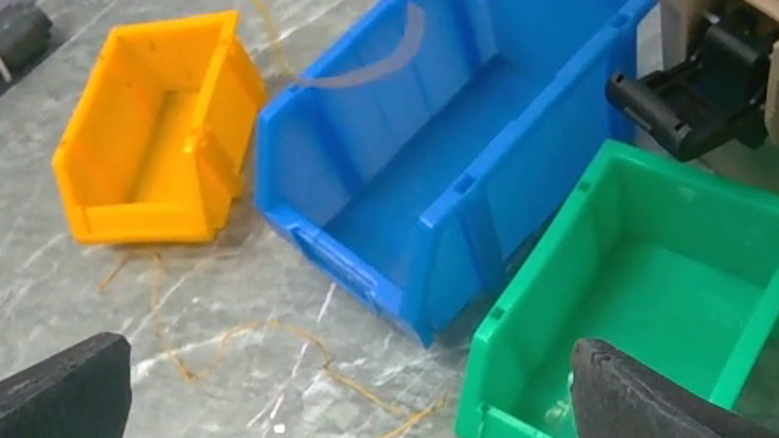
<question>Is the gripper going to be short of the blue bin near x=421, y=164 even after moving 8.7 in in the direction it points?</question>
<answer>yes</answer>
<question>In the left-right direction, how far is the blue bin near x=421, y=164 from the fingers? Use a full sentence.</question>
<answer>The lateral offset of the blue bin near x=421, y=164 from the gripper fingertips is 3.7 cm right.</answer>
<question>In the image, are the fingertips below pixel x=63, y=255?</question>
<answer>Yes.</answer>
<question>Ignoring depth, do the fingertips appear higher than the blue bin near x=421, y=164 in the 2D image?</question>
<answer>No.</answer>
